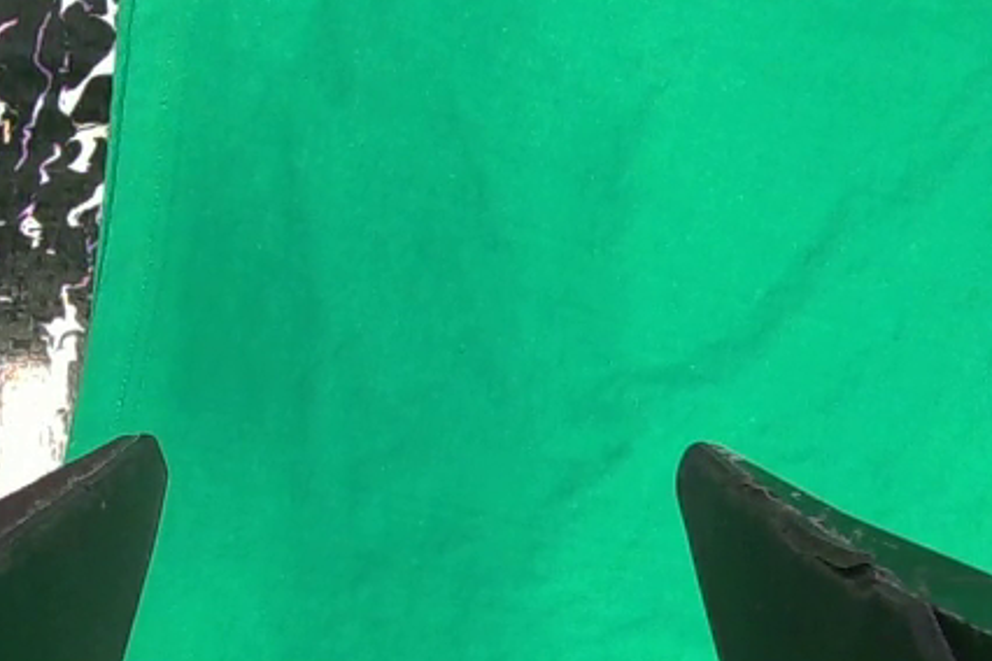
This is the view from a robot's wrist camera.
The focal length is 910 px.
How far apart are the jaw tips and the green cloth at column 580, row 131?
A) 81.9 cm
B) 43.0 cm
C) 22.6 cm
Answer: C)
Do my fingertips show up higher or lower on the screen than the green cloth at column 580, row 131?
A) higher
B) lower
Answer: B)
